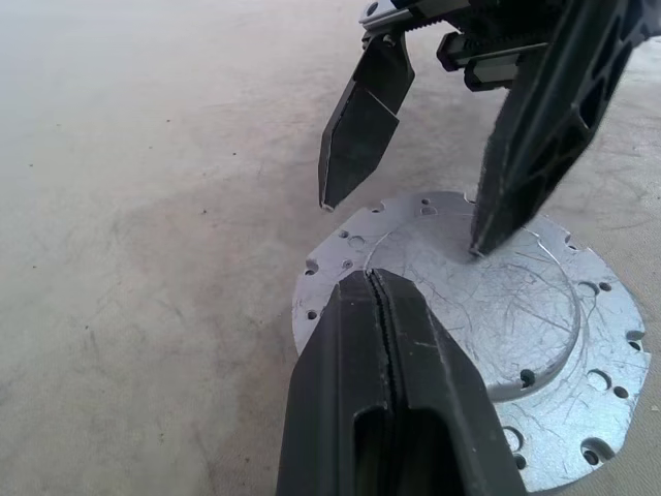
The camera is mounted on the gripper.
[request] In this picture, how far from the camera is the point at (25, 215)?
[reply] Roughly 7.2 inches.
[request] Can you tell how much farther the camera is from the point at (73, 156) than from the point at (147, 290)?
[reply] Roughly 2.4 inches.
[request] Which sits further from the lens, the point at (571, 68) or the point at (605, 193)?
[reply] The point at (605, 193).
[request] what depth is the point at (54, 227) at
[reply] Roughly 7.0 inches.
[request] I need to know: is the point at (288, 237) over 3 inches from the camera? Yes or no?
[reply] Yes.
